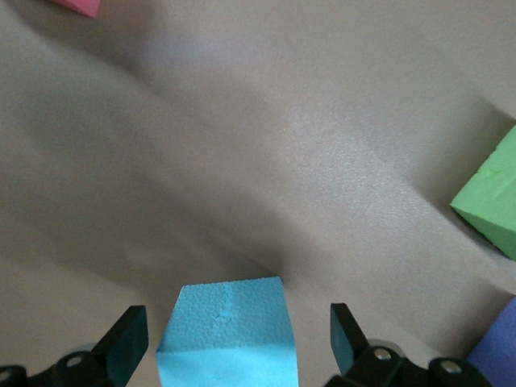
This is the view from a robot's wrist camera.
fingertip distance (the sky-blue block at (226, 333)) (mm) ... 29
